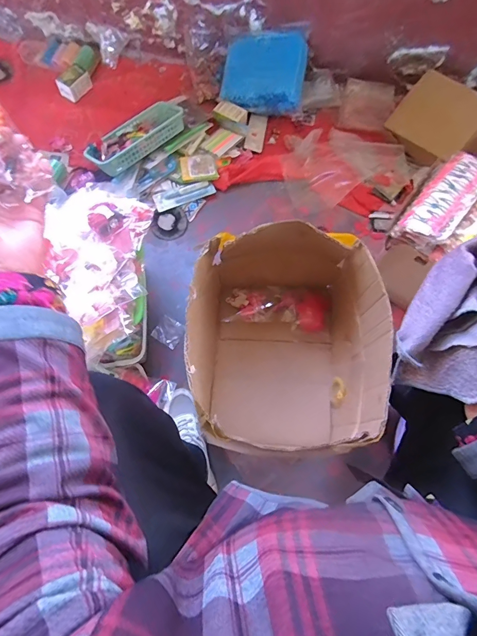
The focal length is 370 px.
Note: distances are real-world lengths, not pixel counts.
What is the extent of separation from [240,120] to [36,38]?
707mm

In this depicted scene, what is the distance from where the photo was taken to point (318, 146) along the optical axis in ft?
3.389

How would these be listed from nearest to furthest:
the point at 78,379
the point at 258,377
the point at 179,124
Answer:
the point at 78,379 < the point at 258,377 < the point at 179,124

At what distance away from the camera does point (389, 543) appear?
24.6 centimetres

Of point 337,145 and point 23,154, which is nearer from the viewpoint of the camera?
point 23,154

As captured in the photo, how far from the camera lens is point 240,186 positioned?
40.85 inches

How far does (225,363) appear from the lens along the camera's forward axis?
833mm

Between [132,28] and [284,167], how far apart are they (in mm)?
625

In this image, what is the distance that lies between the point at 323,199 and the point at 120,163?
0.543 m

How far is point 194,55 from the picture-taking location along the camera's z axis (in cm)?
112.1

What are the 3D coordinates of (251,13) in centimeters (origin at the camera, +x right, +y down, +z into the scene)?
(3.4, -81.8, 100.7)

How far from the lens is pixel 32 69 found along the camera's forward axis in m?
1.155

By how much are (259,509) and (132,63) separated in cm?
131.2

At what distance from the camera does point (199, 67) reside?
1.094m

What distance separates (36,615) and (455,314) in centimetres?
38.6

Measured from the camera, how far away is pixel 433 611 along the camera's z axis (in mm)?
163

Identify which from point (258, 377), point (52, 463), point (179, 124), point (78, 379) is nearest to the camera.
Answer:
point (52, 463)

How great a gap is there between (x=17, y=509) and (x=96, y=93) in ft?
4.073

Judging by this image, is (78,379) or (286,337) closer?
(78,379)

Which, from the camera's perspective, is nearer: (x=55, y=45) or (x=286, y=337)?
(x=286, y=337)

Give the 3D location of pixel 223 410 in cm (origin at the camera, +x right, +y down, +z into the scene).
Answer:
(-3.2, 19.9, 80.4)

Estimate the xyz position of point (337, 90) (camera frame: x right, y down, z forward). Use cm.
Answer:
(29.7, -67.9, 111.9)

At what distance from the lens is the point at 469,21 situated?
0.963 metres
